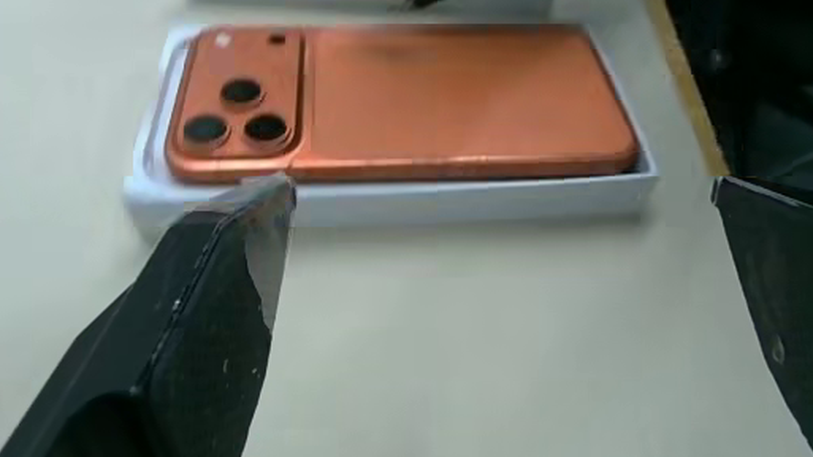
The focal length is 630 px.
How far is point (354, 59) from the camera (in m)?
0.228
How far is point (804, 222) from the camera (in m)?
0.076
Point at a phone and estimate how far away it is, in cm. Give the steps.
Position in the image: (344, 103)
Edges: (174, 105), (618, 101)
Size in the image = sqrt((618 - 174)**2 + (105 - 101)**2) = 444 px
Real size ~ 15.3 cm
Depth = focal length * real size / size in the image = 630 * 15.3 / 444 = 21.7 cm
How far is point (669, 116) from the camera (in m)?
0.254
